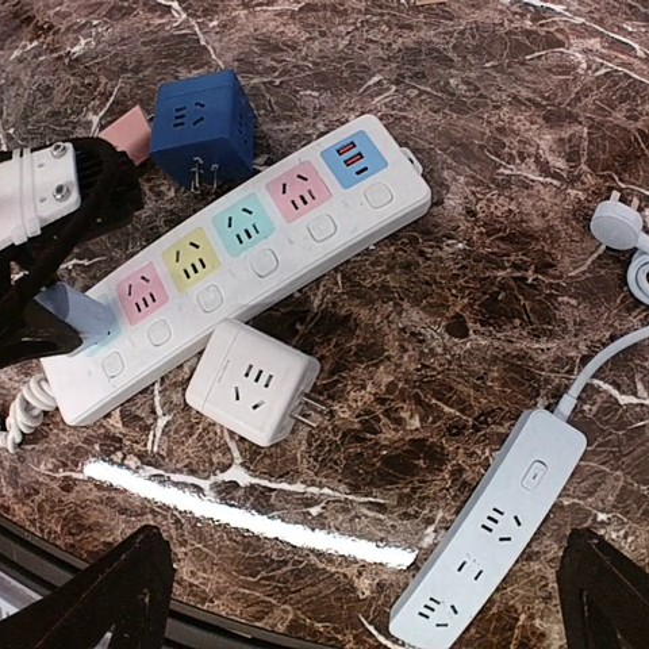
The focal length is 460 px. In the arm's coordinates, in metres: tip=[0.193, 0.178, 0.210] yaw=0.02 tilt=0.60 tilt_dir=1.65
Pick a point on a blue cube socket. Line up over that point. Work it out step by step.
Blue cube socket: pixel (203, 135)
Spot straight below the gripper: (380, 452)
Error right in the picture ≈ -0.110 m
Error up in the picture ≈ 0.197 m
Picture right, in the arm's axes = (cos(yaw), sin(yaw)) = (cos(0.02), sin(0.02)) = (1.000, 0.020)
Picture up, in the arm's axes = (-sin(yaw), cos(yaw)) = (-0.020, 1.000)
Move = error right × picture right + error up × picture up = -0.110 × (1.000, 0.020) + 0.197 × (-0.020, 1.000) = (-0.114, 0.195) m
Goal = tip + move = (0.193, 0.178) + (-0.114, 0.195) = (0.079, 0.373) m
Distance to move = √((-0.114)² + 0.195²) = 0.226 m
Lined up before moving (within 0.02 m)? 0.226 ≥ 0.02, so no
